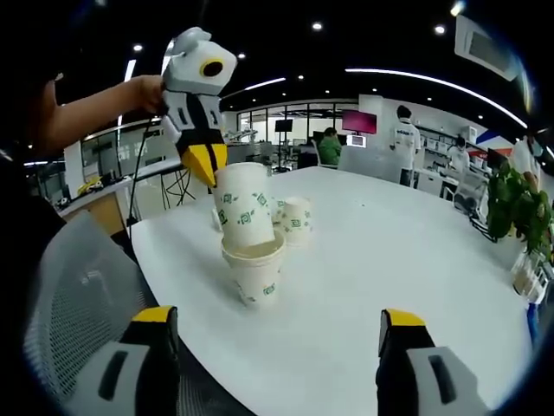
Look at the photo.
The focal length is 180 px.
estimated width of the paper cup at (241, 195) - 5.7 centimeters
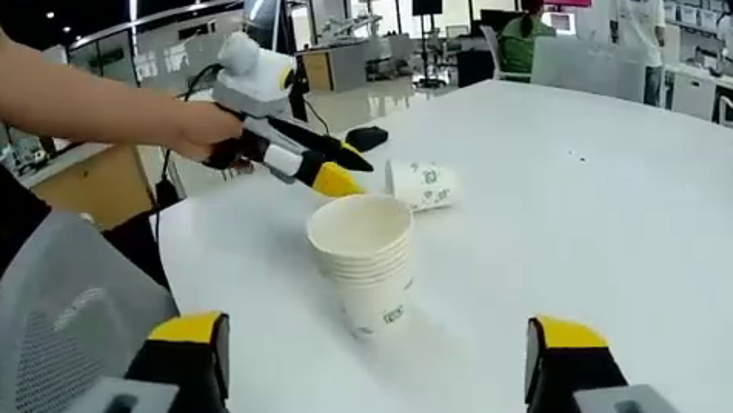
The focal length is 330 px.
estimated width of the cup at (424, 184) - 5.7 centimeters
